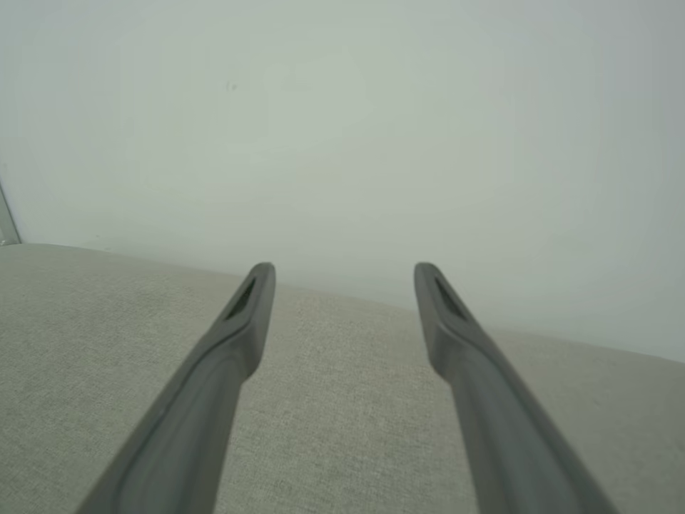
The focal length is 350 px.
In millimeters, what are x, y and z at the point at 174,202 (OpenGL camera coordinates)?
(-328, 107, -675)

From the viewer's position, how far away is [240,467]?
0.765 ft

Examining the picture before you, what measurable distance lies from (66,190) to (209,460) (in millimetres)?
911

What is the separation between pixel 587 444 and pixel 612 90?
1.406 feet

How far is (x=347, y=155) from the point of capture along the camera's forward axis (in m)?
0.555

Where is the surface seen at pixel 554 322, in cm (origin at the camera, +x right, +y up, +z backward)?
(34.8, -10.7, -57.3)

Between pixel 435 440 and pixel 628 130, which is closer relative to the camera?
pixel 435 440

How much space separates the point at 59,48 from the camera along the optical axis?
0.617 m

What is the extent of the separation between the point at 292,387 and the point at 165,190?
0.536 m

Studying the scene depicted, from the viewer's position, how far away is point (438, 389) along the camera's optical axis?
1.015 feet

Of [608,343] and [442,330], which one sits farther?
[608,343]

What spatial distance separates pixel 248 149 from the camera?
1.950ft

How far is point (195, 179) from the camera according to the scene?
644 mm

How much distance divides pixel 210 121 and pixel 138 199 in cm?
24.4

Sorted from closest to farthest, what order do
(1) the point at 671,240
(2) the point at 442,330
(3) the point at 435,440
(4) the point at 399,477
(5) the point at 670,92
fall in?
1. (2) the point at 442,330
2. (4) the point at 399,477
3. (3) the point at 435,440
4. (5) the point at 670,92
5. (1) the point at 671,240

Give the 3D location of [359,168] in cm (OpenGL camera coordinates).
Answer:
(2.7, 14.3, -55.7)

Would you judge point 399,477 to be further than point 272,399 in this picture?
No

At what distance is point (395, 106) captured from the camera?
0.510 meters

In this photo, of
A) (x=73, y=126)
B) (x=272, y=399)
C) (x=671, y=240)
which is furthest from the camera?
(x=73, y=126)

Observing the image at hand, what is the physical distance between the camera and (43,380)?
28.8 centimetres

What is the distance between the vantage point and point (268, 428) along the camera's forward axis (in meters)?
0.261

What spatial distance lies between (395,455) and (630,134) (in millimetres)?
500

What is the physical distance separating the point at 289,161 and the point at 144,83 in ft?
0.978
